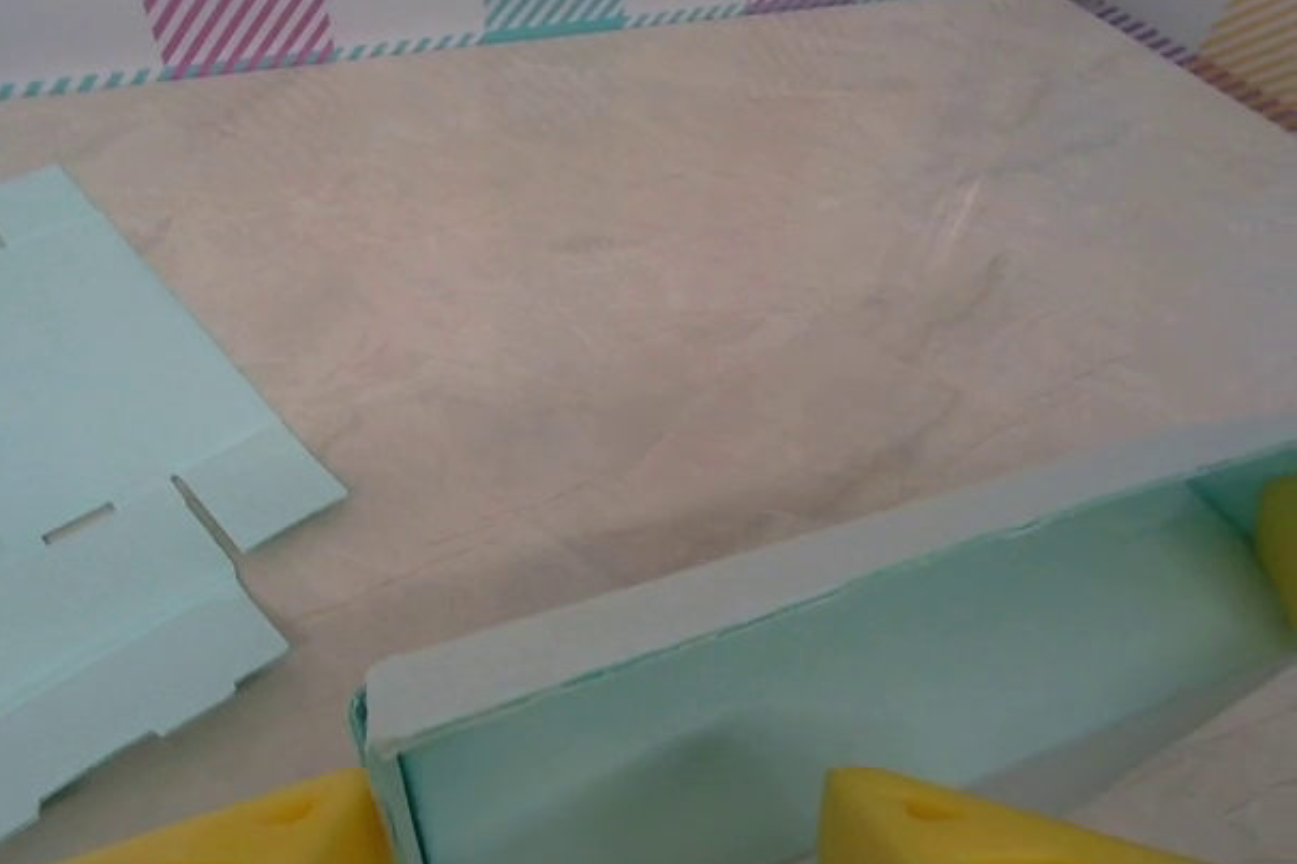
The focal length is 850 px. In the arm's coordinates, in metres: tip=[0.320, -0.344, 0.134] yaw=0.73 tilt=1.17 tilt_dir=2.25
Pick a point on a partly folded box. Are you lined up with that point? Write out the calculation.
Partly folded box: pixel (826, 665)
Spot straight below the gripper: (599, 836)
Offset right in the image: about 0.030 m
Offset up in the image: about 0.021 m
Image right, in the arm's axes = (cos(yaw), sin(yaw)) = (cos(0.73), sin(0.73)) = (0.745, 0.667)
Image up, in the arm's axes = (-sin(yaw), cos(yaw)) = (-0.667, 0.745)
Move = offset right * image right + offset up * image up = 0.030 * (0.745, 0.667) + 0.021 * (-0.667, 0.745) = (0.008, 0.036) m
Target = tip + move = (0.320, -0.344) + (0.008, 0.036) = (0.328, -0.308) m
Distance to move = sqrt(0.008^2 + 0.036^2) = 0.037 m
Lined up (within 0.02 m)? 0.037 >= 0.02, so no
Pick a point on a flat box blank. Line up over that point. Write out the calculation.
Flat box blank: pixel (54, 494)
Spot straight below the gripper: (599, 836)
Offset right in the image: about -0.153 m
Offset up in the image: about 0.133 m
Image right, in the arm's axes = (cos(yaw), sin(yaw)) = (cos(0.73), sin(0.73)) = (0.745, 0.667)
Image up, in the arm's axes = (-sin(yaw), cos(yaw)) = (-0.667, 0.745)
Move = offset right * image right + offset up * image up = -0.153 * (0.745, 0.667) + 0.133 * (-0.667, 0.745) = (-0.203, -0.003) m
Target = tip + move = (0.320, -0.344) + (-0.203, -0.003) = (0.117, -0.347) m
Distance to move = sqrt((-0.203)^2 + (-0.003)^2) = 0.203 m
Already lined up (within 0.02 m)? 0.203 >= 0.02, so no
